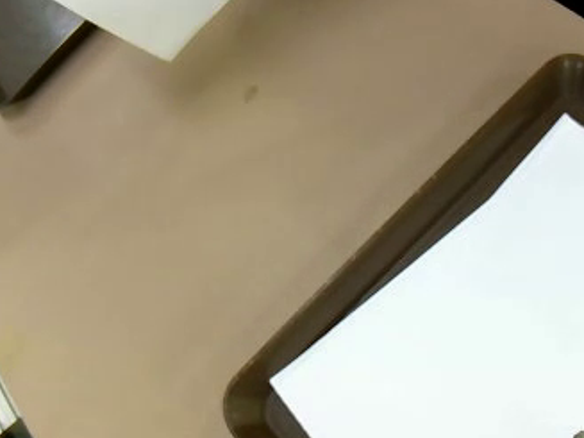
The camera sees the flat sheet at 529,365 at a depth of 42 cm.
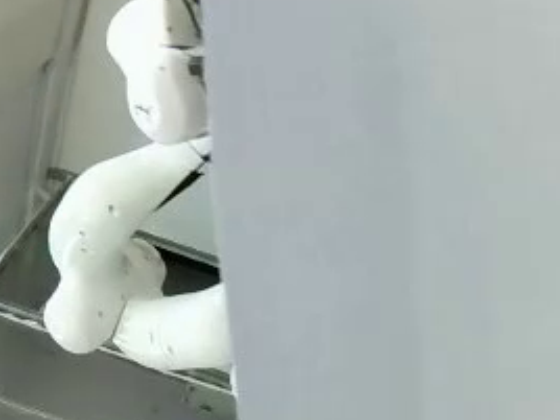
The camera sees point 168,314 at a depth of 106 cm.
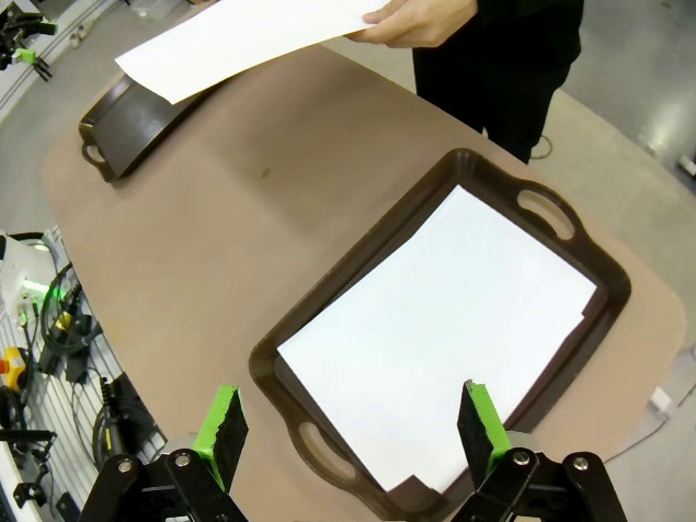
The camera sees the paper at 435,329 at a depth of 45 cm.
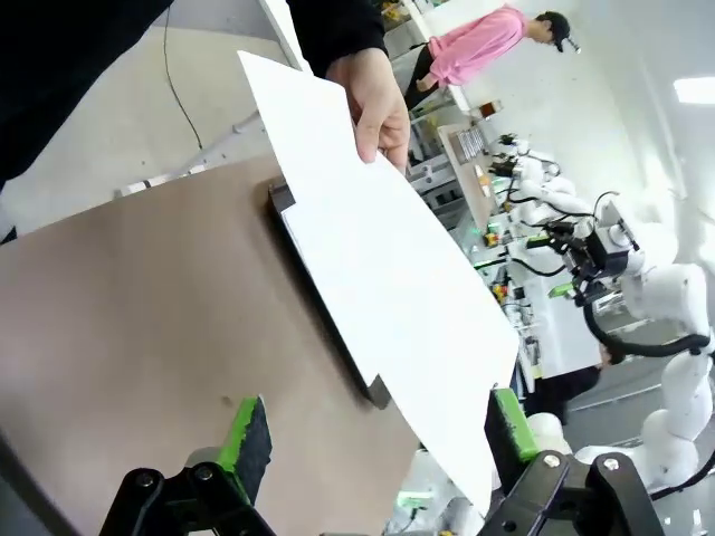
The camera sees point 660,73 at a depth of 246 cm.
